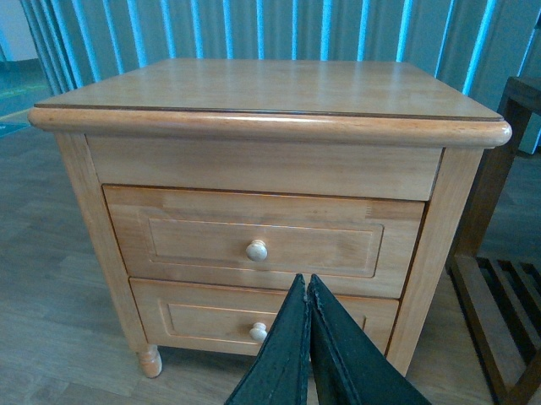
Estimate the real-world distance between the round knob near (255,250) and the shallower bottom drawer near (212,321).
About 17.6 cm.
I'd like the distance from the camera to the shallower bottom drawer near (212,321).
About 50.3 cm.
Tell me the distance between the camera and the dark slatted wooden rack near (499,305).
About 72.3 cm.
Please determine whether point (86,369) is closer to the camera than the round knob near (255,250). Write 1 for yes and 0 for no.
0
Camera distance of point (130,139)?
About 35.3 cm.
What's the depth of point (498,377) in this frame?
About 56.2 cm.
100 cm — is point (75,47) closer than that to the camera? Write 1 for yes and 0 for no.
0
